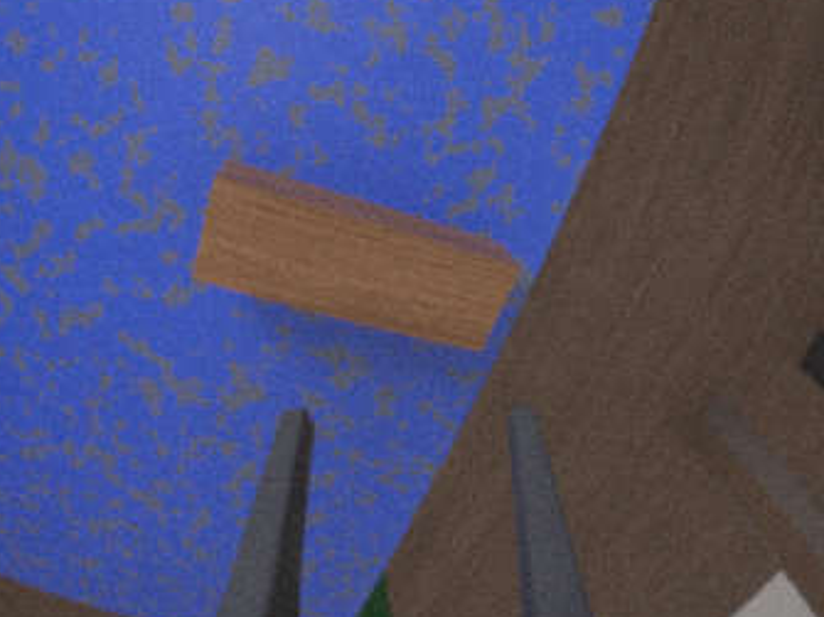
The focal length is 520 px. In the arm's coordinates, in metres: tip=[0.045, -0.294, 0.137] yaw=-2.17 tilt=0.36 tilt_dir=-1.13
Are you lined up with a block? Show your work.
Block: at (350, 259)
Spot straight below the gripper: (379, 276)
Offset right in the image ≈ -0.011 m
Offset up in the image ≈ 0.008 m
Image right, in the arm's axes = (cos(yaw), sin(yaw)) = (cos(-2.17), sin(-2.17)) = (-0.564, -0.826)
Image up, in the arm's axes = (-sin(yaw), cos(yaw)) = (0.826, -0.564)
Move = offset right · image right + offset up · image up = -0.011 · (-0.564, -0.826) + 0.008 · (0.826, -0.564) = (0.013, 0.005) m
New position = tip + move = (0.045, -0.294) + (0.013, 0.005) = (0.058, -0.289) m
Length of the move = √(0.013² + 0.005²) = 0.014 m
Lined up (within 0.02 m)? 0.014 < 0.02, so yes
